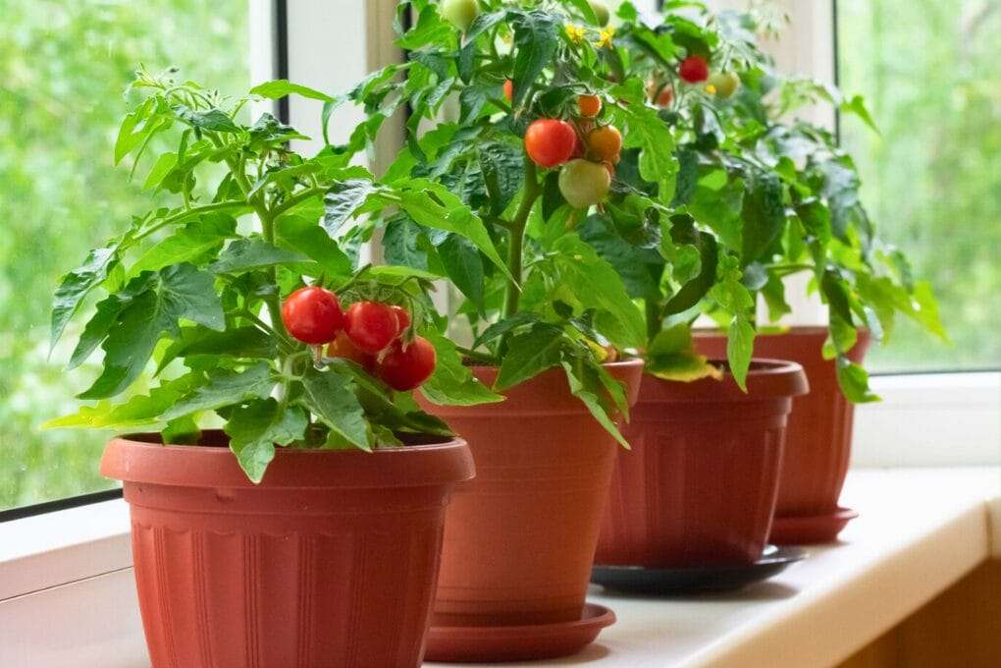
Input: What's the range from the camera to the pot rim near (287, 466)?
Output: About 45.7 in.
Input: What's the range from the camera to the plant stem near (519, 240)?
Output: About 55.8 in.
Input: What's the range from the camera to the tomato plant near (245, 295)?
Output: About 48.6 in.
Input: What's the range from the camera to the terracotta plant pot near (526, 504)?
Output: About 54.4 in.
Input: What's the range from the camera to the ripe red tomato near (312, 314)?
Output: About 46.1 in.
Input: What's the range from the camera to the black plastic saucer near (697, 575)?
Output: About 63.3 in.
